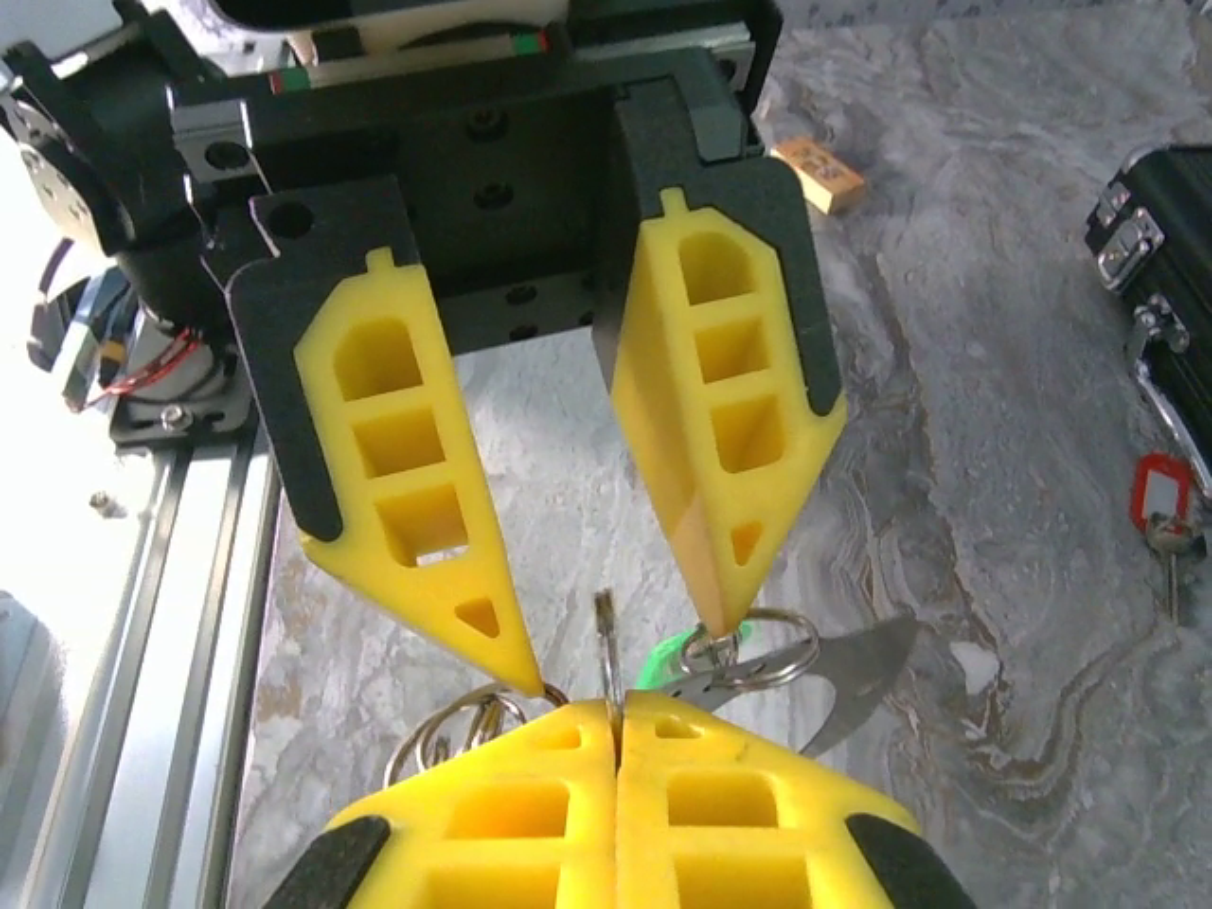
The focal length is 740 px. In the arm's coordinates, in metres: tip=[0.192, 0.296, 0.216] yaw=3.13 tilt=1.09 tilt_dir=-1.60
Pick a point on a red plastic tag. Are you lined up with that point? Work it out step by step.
Red plastic tag: at (1163, 478)
Where the gripper would land if lowered vertically: (604, 908)
Offset right in the picture ≈ 0.267 m
Offset up in the picture ≈ 0.168 m
Picture right, in the arm's axes = (cos(yaw), sin(yaw)) = (cos(3.13), sin(3.13)) = (-1.000, 0.012)
Picture up, in the arm's axes = (-sin(yaw), cos(yaw)) = (-0.012, -1.000)
Move = offset right · picture right + offset up · picture up = 0.267 · (-1.000, 0.012) + 0.168 · (-0.012, -1.000) = (-0.269, -0.165) m
Target = tip + move = (0.192, 0.296) + (-0.269, -0.165) = (-0.077, 0.131) m
Length of the move = √((-0.269)² + (-0.165)²) = 0.316 m
Lined up (within 0.02 m)? 0.316 ≥ 0.02, so no
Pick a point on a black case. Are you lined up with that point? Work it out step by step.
Black case: at (1150, 218)
Where the gripper would land if lowered vertically: (604, 908)
Offset right in the picture ≈ 0.283 m
Offset up in the picture ≈ 0.289 m
Picture right, in the arm's axes = (cos(yaw), sin(yaw)) = (cos(3.13), sin(3.13)) = (-1.000, 0.012)
Picture up, in the arm's axes = (-sin(yaw), cos(yaw)) = (-0.012, -1.000)
Move = offset right · picture right + offset up · picture up = 0.283 · (-1.000, 0.012) + 0.289 · (-0.012, -1.000) = (-0.286, -0.286) m
Target = tip + move = (0.192, 0.296) + (-0.286, -0.286) = (-0.094, 0.010) m
Length of the move = √((-0.286)² + (-0.286)²) = 0.404 m
Lined up (within 0.02 m)? 0.404 ≥ 0.02, so no
